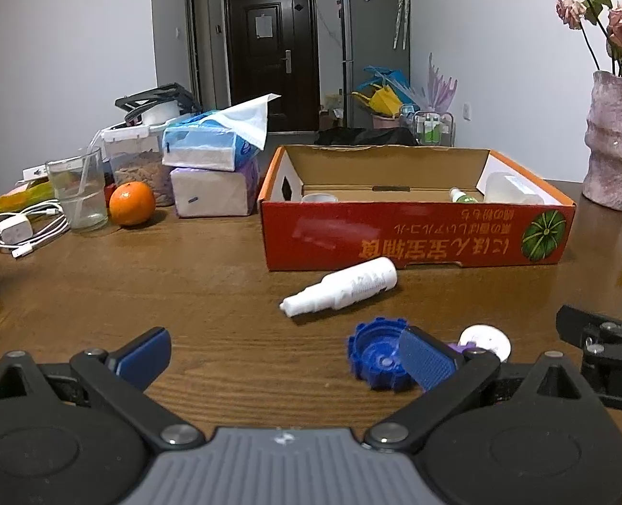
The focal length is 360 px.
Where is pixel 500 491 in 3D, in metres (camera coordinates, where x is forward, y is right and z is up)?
(0.041, 0.030, -0.037)

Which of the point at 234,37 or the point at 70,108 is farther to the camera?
the point at 234,37

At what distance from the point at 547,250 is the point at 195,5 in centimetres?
421.6

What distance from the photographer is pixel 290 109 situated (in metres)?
4.465

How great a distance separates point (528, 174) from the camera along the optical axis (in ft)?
1.304

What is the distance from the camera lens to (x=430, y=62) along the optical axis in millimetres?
2187

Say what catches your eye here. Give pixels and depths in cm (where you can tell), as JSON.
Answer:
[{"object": "blue ridged cap", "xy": [372, 358]}, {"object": "glass", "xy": [77, 196]}, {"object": "dark door", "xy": [271, 57], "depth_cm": 412.7}, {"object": "orange cardboard box", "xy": [412, 239], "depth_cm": 32.2}, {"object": "white spray bottle", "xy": [343, 289], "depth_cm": 27.8}, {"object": "small white cup", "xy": [319, 198]}]

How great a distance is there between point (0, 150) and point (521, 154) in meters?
4.068

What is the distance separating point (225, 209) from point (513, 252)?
34.8 centimetres

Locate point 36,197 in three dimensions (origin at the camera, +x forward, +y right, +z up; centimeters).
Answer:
(49.1, -48.1, 9.4)

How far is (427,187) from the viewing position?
1.744 ft

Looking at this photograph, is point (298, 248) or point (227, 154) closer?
point (298, 248)

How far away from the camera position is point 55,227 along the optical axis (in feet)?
1.460

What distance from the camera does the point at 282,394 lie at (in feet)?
0.712

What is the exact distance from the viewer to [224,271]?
0.345 m

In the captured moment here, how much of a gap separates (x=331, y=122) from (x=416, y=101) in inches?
85.81

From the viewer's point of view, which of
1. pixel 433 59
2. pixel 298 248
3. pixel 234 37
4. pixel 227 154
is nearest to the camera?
pixel 298 248

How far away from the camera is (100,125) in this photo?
2386mm
